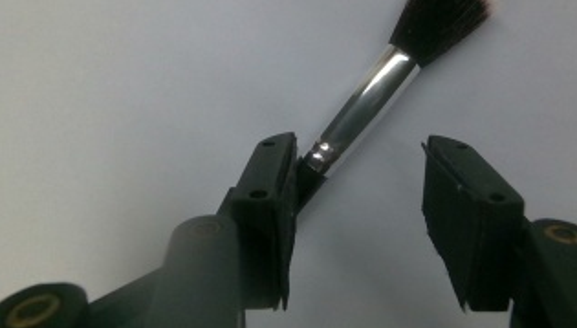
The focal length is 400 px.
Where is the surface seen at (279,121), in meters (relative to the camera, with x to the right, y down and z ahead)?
(-0.003, -0.015, 0.142)

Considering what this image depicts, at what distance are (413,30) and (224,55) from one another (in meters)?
0.067

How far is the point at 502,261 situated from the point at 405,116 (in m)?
0.070

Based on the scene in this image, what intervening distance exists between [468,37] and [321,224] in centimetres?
8.1

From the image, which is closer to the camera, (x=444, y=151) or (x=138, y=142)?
(x=444, y=151)

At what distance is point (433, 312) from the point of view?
0.134 metres

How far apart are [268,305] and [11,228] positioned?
140 mm

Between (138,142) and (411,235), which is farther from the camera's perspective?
(138,142)

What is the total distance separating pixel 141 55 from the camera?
15.3cm

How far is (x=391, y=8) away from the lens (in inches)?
5.10

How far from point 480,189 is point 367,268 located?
0.074 metres

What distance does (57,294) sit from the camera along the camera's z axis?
6.1 cm

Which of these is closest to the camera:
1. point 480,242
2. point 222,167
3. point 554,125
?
point 480,242

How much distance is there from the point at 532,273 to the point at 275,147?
6.0 centimetres

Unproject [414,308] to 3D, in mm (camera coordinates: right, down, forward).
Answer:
(44, 50, 136)

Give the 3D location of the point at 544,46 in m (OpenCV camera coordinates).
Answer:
(0.083, -0.038, 0.119)

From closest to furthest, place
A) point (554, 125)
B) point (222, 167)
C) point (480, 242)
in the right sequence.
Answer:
point (480, 242), point (554, 125), point (222, 167)

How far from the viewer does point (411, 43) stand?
0.118 meters

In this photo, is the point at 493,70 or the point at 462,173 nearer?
the point at 462,173

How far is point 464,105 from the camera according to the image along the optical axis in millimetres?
126

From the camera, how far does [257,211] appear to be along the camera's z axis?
0.247ft

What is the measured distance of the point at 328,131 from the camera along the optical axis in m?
0.128

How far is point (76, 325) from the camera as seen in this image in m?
0.057
